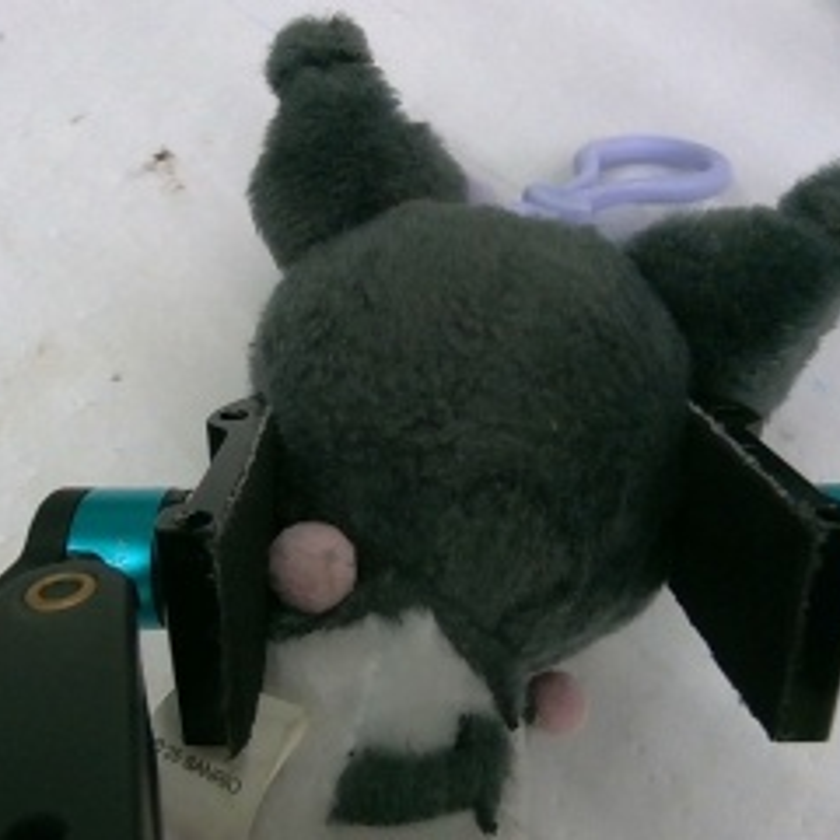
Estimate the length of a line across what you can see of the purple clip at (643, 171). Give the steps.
Real span: about 3.8 cm
Opposite edges: (524, 195), (723, 155)
Span in the image = sqrt((723 - 524)^2 + (195 - 155)^2) = 203 px
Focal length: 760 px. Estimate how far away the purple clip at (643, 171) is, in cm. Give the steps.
Depth = focal length * real span / span in the image = 760 * 3.8 / 203 = 14.2 cm
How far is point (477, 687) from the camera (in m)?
0.07
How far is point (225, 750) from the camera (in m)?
0.07
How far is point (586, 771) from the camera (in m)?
0.12
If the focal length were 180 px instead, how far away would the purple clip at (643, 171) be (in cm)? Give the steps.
Depth = focal length * real span / span in the image = 180 * 3.8 / 203 = 3.4 cm
